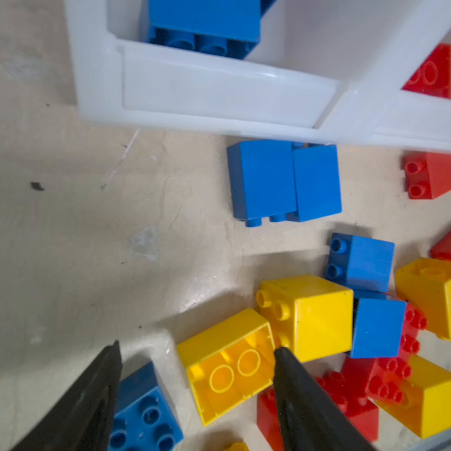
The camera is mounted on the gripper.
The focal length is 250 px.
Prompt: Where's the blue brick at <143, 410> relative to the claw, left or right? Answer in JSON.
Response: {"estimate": "left"}

